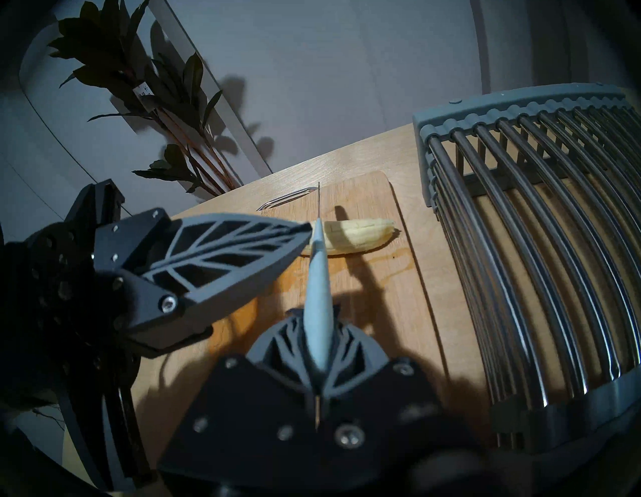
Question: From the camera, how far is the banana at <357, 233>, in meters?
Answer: Roughly 0.198 meters from the viewpoint.

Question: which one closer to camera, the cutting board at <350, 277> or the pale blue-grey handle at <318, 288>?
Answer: It looks like the pale blue-grey handle is nearer.

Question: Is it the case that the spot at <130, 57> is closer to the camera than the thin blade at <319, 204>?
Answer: No

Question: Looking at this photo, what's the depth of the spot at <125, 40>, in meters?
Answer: That's 0.734 meters.

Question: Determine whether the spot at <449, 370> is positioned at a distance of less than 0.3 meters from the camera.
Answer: Yes

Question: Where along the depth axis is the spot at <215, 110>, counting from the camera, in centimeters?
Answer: 116.8 centimeters, roughly.

